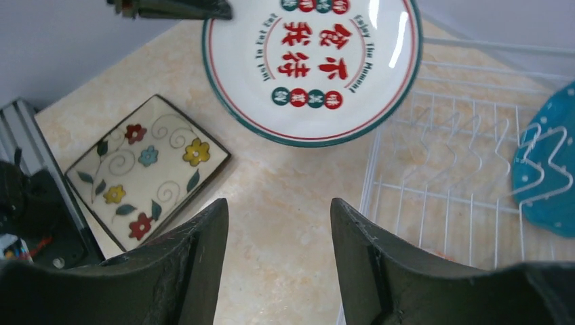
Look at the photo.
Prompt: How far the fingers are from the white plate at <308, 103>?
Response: About 15cm from the white plate at <308, 103>.

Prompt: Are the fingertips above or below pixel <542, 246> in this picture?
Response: In the picture, the fingertips are above pixel <542, 246>.

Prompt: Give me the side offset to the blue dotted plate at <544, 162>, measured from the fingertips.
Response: Something like 33cm to the right.

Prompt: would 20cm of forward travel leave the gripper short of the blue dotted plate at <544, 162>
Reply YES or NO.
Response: NO

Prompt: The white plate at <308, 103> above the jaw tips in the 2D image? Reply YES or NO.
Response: YES.

